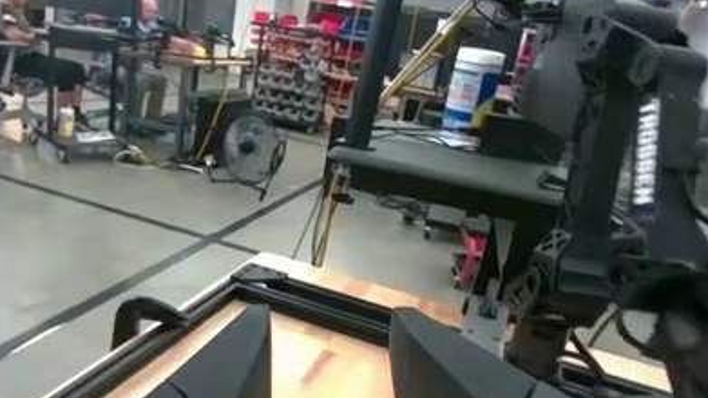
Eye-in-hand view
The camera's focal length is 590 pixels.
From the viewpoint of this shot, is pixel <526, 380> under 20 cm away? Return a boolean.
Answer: true
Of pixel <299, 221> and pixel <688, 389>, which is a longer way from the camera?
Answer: pixel <299, 221>
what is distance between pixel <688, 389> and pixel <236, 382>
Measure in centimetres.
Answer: 43 cm
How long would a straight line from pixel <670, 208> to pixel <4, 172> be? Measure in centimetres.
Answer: 408 cm
